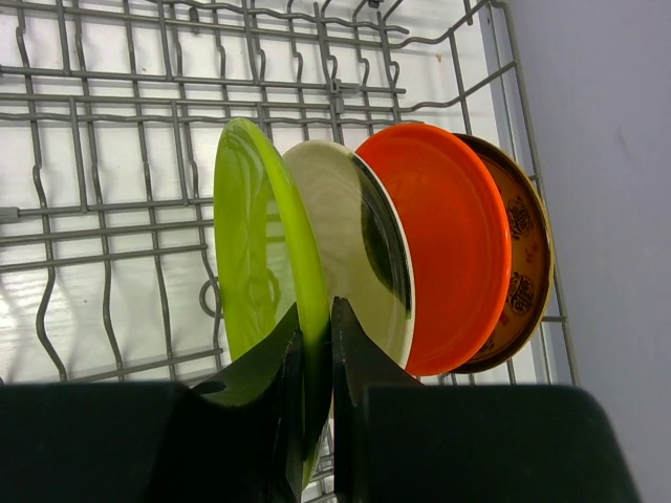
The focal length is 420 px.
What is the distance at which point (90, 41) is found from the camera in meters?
0.259

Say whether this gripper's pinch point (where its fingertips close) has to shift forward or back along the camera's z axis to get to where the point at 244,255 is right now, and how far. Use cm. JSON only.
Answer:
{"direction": "forward", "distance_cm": 7.6}

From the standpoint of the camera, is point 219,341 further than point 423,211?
Yes

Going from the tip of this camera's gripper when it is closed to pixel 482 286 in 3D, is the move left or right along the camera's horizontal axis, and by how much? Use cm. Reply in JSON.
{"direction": "right", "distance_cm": 7.9}

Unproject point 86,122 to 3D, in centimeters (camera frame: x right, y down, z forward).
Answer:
(-15.5, -8.2, 25.3)

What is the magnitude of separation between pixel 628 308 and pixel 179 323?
1.241 feet

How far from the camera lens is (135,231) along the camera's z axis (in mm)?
258

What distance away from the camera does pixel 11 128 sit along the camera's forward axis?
0.778 ft

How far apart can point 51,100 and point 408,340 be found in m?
0.250

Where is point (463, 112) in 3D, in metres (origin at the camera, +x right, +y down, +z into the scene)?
(0.106, -0.119, 0.345)

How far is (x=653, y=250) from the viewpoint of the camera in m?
0.348

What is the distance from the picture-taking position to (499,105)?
0.434 metres

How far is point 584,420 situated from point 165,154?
0.934ft

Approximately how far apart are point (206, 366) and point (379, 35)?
300 millimetres

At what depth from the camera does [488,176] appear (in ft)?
0.652

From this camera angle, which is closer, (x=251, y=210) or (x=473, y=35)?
(x=251, y=210)

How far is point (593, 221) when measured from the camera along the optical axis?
0.390 meters

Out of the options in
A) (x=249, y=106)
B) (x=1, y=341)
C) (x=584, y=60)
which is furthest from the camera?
(x=584, y=60)

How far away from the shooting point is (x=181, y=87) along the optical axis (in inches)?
11.01

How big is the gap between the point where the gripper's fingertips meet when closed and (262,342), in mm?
50

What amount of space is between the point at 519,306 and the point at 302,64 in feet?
0.767

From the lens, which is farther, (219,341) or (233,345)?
(219,341)

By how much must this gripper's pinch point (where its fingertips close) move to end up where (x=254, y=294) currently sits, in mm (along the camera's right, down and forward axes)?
(-40, 3, 74)

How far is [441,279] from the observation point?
235 millimetres

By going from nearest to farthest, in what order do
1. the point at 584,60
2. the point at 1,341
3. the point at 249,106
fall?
the point at 1,341, the point at 249,106, the point at 584,60

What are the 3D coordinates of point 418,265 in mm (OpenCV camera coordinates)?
(49, 7, 247)

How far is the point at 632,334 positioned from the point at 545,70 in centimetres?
27.0
